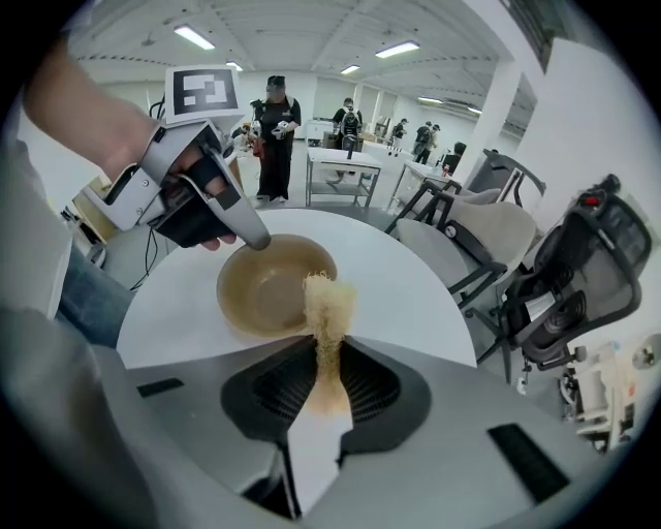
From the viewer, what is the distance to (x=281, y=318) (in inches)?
6.22

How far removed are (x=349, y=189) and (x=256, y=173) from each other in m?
1.796

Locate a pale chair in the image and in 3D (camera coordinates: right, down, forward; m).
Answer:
[470,232], at (0.744, -0.144, 0.664)

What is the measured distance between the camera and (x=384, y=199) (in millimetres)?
2260

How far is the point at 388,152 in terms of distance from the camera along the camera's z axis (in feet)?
10.917

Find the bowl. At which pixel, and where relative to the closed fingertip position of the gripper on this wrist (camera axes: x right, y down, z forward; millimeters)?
(272, 285), offset (-64, -22, 72)

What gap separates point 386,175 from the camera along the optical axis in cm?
309.7

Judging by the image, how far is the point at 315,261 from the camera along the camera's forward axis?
178mm

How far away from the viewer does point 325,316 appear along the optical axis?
10.3 cm

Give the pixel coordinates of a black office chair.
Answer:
(578, 278)

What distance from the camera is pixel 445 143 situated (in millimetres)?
3094

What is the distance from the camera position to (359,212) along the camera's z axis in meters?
1.570

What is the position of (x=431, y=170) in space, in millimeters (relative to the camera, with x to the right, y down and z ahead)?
(1243, -1108, 1590)

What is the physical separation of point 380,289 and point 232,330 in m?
0.190

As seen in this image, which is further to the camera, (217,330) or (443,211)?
(443,211)

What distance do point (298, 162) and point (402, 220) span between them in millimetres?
3014

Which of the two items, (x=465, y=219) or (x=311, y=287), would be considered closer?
(x=311, y=287)

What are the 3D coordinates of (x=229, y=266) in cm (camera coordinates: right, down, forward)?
(-10.7, 0.7, 14.7)

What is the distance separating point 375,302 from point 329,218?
18.0cm

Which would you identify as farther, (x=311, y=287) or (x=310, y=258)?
(x=310, y=258)
